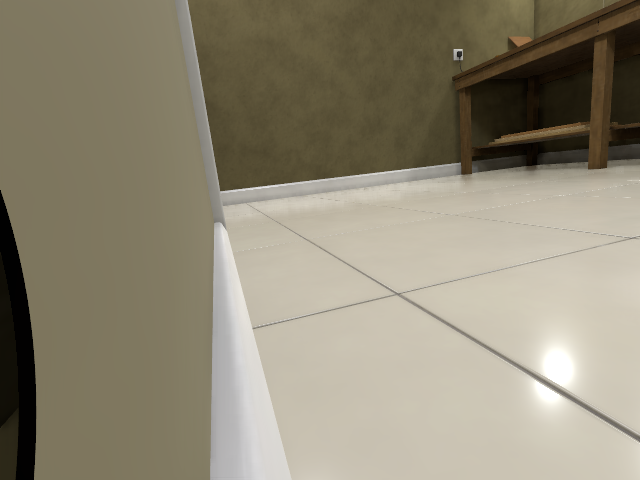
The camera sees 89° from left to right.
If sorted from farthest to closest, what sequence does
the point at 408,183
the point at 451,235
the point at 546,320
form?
the point at 408,183
the point at 451,235
the point at 546,320

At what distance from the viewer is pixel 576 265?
0.409 meters

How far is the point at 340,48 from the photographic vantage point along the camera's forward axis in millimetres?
2321

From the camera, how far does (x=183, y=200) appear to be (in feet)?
0.294

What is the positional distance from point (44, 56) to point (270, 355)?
0.932 feet

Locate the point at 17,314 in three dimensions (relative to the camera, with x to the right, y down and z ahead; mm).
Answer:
(-14, 3, 15)

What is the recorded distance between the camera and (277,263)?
580mm

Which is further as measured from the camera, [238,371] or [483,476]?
[483,476]

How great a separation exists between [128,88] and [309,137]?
242.0 centimetres

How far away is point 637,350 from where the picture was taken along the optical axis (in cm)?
23.3

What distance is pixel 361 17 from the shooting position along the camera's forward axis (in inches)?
91.77

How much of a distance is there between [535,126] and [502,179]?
58.48 inches

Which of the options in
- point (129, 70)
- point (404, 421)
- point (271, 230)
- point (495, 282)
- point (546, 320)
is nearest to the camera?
point (129, 70)

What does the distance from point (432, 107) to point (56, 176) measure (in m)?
2.946

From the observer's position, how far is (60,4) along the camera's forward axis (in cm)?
2.5

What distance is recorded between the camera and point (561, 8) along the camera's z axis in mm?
2554

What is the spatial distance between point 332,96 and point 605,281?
2.287 m

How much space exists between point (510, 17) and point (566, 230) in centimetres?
301.2

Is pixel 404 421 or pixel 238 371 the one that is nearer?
pixel 238 371

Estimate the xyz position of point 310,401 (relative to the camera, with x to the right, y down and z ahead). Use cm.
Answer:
(-0.6, 10.8, 21.9)

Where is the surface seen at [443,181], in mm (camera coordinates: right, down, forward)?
(827, -392, 2191)

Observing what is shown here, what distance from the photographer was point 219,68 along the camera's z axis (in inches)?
83.03

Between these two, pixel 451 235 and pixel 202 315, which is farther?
pixel 451 235
